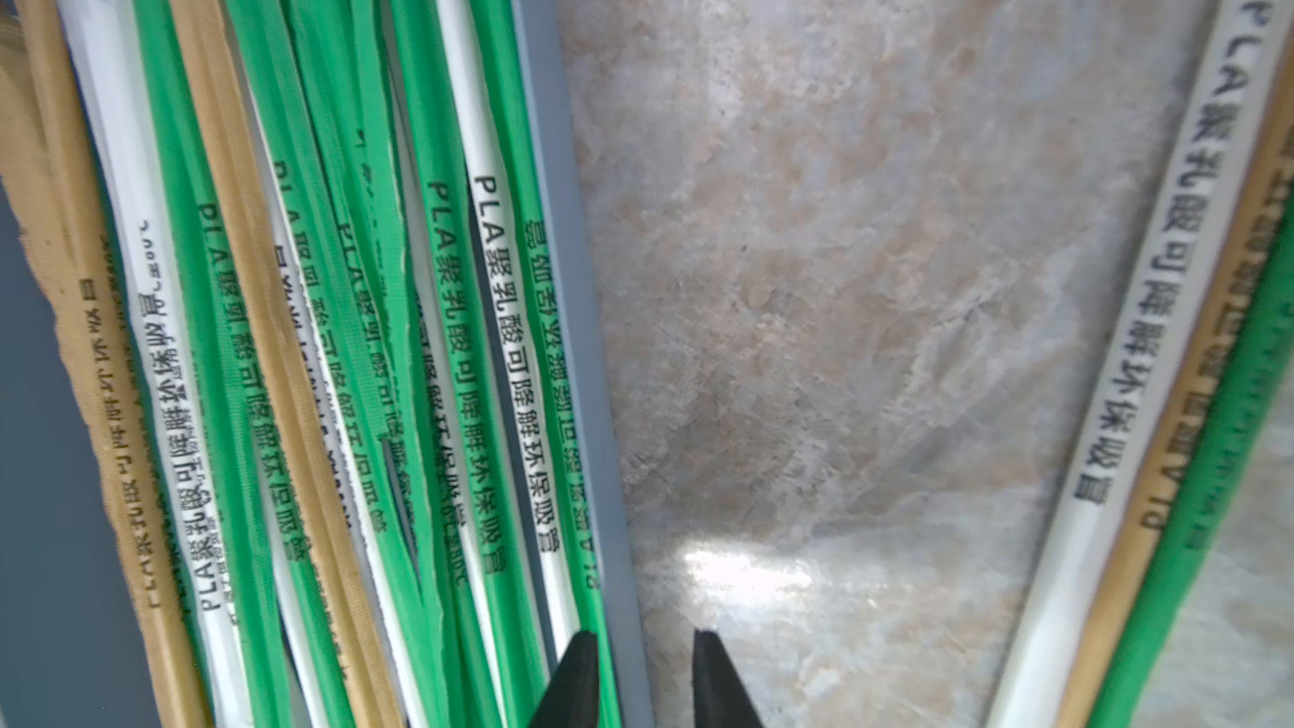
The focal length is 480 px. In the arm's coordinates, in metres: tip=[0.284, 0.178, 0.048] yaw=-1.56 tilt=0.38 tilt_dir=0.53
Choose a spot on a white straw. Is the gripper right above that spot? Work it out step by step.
White straw: pixel (1156, 325)
Where the gripper would land: (693, 566)
Offset right in the picture ≈ 0.094 m
Offset up in the picture ≈ 0.061 m
Picture right, in the arm's axes = (cos(yaw), sin(yaw)) = (cos(-1.56), sin(-1.56)) = (0.011, -1.000)
Picture up, in the arm's axes = (-sin(yaw), cos(yaw)) = (1.000, 0.011)
Move = offset right × picture right + offset up × picture up = 0.094 × (0.011, -1.000) + 0.061 × (1.000, 0.011) = (0.062, -0.093) m
New position = tip + move = (0.284, 0.178) + (0.062, -0.093) = (0.346, 0.085) m
Distance to move = √(0.062² + (-0.093)²) = 0.112 m
Lined up (within 0.02 m)? 0.112 ≥ 0.02, so no
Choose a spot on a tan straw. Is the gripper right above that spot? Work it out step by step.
Tan straw: pixel (1225, 312)
Where the gripper would land: (693, 566)
Offset right in the picture ≈ 0.104 m
Offset up in the picture ≈ 0.064 m
Picture right, in the arm's axes = (cos(yaw), sin(yaw)) = (cos(-1.56), sin(-1.56)) = (0.011, -1.000)
Picture up, in the arm's axes = (-sin(yaw), cos(yaw)) = (1.000, 0.011)
Move = offset right × picture right + offset up × picture up = 0.104 × (0.011, -1.000) + 0.064 × (1.000, 0.011) = (0.065, -0.103) m
New position = tip + move = (0.284, 0.178) + (0.065, -0.103) = (0.349, 0.075) m
Distance to move = √(0.065² + (-0.103)²) = 0.122 m
Lined up (within 0.02 m)? 0.122 ≥ 0.02, so no
